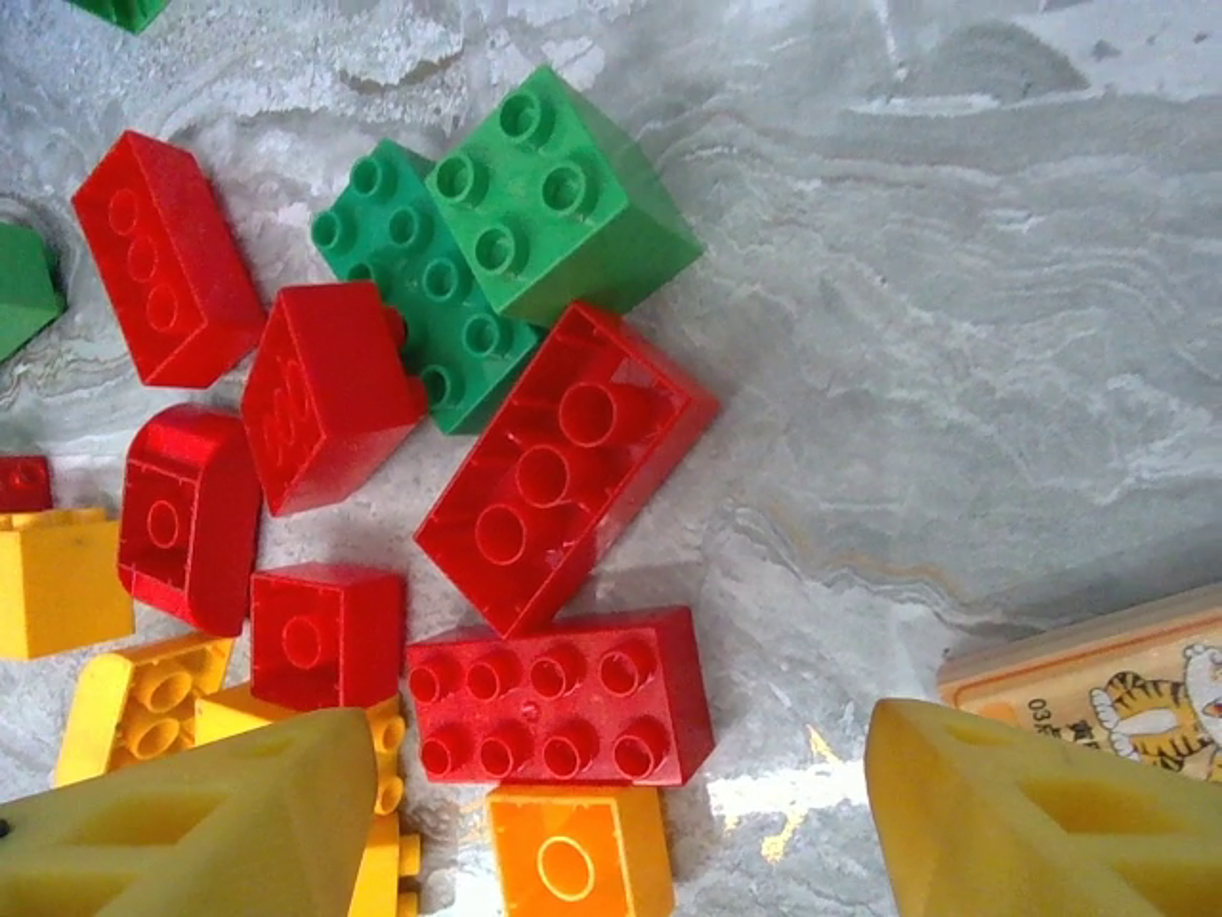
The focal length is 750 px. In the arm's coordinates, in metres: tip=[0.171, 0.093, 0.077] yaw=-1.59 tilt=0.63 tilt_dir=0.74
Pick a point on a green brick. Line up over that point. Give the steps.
Green brick: pixel (558, 209)
Where the gripper would land: (766, 627)
Error right in the picture: about -0.024 m
Error up in the picture: about 0.079 m
Picture right, in the arm's axes = (cos(yaw), sin(yaw)) = (cos(-1.59), sin(-1.59)) = (-0.019, -1.000)
Picture up, in the arm's axes = (-sin(yaw), cos(yaw)) = (1.000, -0.019)
Move = error right * picture right + error up * picture up = -0.024 * (-0.019, -1.000) + 0.079 * (1.000, -0.019) = (0.079, 0.022) m
Target = tip + move = (0.171, 0.093) + (0.079, 0.022) = (0.250, 0.115) m
Distance to move = sqrt(0.079^2 + 0.022^2) = 0.082 m
Lined up before the move (within 0.02 m)? 0.082 >= 0.02, so no
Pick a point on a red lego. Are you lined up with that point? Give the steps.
Red lego: pixel (176, 277)
Where the gripper would land: (766, 627)
Error right in the picture: about -0.148 m
Error up in the picture: about 0.085 m
Picture right, in the arm's axes = (cos(yaw), sin(yaw)) = (cos(-1.59), sin(-1.59)) = (-0.019, -1.000)
Picture up, in the arm's axes = (-sin(yaw), cos(yaw)) = (1.000, -0.019)
Move = error right * picture right + error up * picture up = -0.148 * (-0.019, -1.000) + 0.085 * (1.000, -0.019) = (0.088, 0.146) m
Target = tip + move = (0.171, 0.093) + (0.088, 0.146) = (0.259, 0.239) m
Distance to move = sqrt(0.088^2 + 0.146^2) = 0.170 m
Lined up (within 0.02 m)? 0.170 >= 0.02, so no
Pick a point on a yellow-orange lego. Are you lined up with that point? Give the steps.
Yellow-orange lego: pixel (65, 600)
Where the gripper would land: (766, 627)
Error right in the picture: about -0.211 m
Error up in the picture: about -0.005 m, ignoring height (the point only appears above the landing spot because of the viewpoint)
Picture right, in the arm's axes = (cos(yaw), sin(yaw)) = (cos(-1.59), sin(-1.59)) = (-0.019, -1.000)
Picture up, in the arm's axes = (-sin(yaw), cos(yaw)) = (1.000, -0.019)
Move = error right * picture right + error up * picture up = -0.211 * (-0.019, -1.000) + (-0.005) * (1.000, -0.019) = (-0.001, 0.211) m
Target = tip + move = (0.171, 0.093) + (-0.001, 0.211) = (0.170, 0.304) m
Distance to move = sqrt((-0.001)^2 + 0.211^2) = 0.211 m
Lined up (within 0.02 m)? 0.211 >= 0.02, so no
